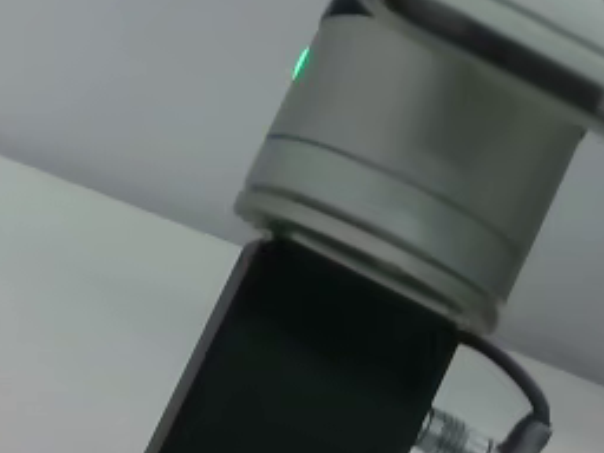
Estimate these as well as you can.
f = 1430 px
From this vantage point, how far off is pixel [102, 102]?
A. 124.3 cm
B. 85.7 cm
B
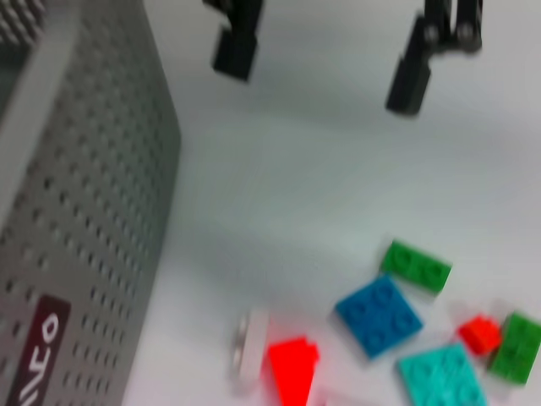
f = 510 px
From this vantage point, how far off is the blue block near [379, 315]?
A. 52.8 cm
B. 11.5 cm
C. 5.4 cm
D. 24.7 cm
D
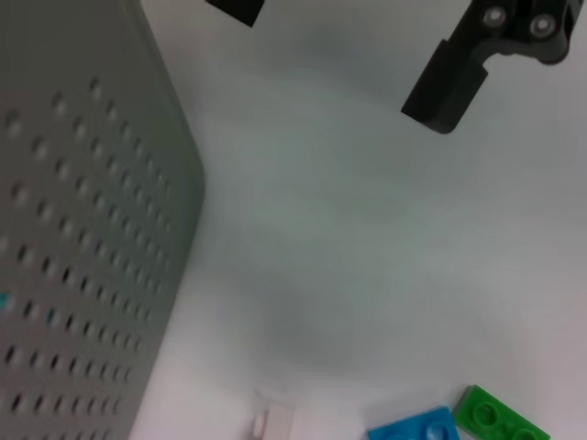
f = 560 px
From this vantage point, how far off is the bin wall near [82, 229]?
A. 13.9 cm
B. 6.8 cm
A
